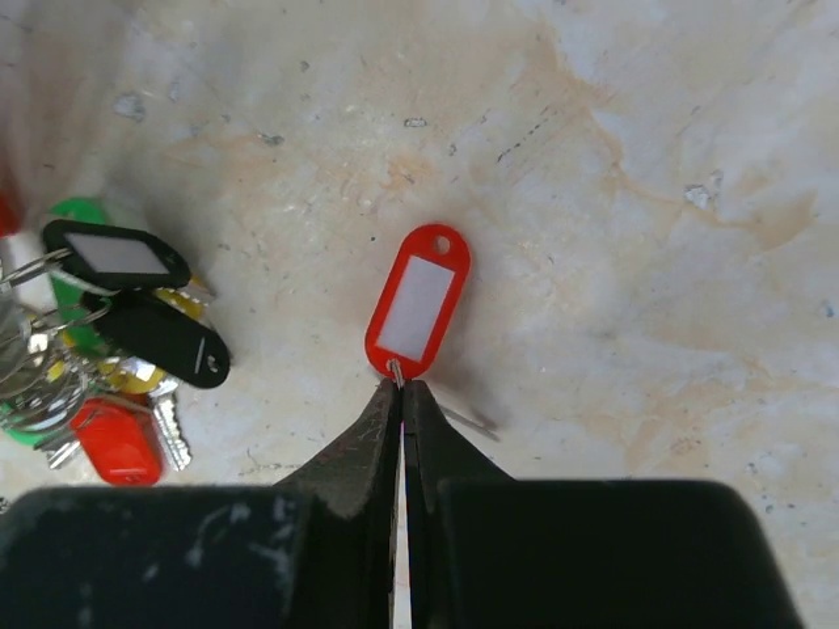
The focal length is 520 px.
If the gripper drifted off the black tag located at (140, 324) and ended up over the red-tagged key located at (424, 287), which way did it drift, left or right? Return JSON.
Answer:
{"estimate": "right"}
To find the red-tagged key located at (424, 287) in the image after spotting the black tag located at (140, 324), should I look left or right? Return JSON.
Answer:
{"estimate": "right"}
